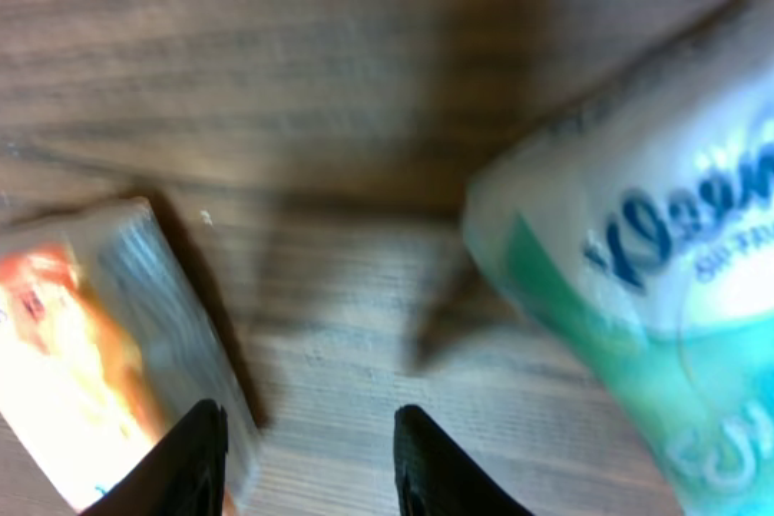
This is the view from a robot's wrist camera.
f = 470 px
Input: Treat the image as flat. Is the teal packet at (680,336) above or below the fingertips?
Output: Above.
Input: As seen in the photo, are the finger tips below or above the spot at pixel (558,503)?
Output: Above.
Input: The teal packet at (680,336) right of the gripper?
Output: Yes.
